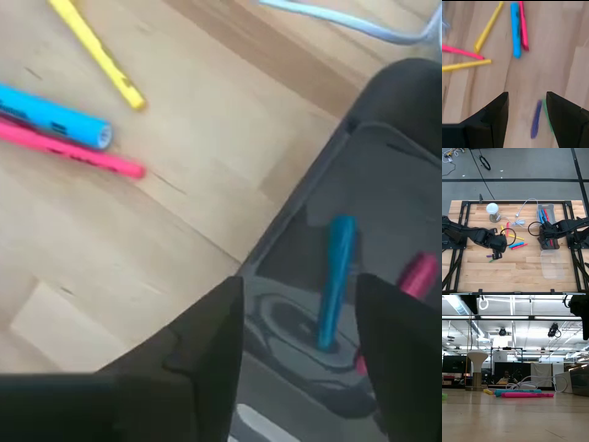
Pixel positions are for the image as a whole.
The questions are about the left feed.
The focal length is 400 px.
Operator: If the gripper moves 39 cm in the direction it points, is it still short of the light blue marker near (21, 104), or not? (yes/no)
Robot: no
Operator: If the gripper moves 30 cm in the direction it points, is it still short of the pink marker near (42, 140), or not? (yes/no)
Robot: no
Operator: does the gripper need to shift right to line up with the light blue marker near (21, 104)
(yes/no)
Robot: no
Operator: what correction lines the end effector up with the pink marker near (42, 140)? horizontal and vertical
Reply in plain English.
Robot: The end effector points straight at the pink marker near (42, 140) after shifting 15.7 cm left and 1.6 cm up.
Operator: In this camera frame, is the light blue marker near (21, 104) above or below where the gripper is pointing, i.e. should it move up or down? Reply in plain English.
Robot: For the fingers to point right at the light blue marker near (21, 104), the wrist-cam view says move up.
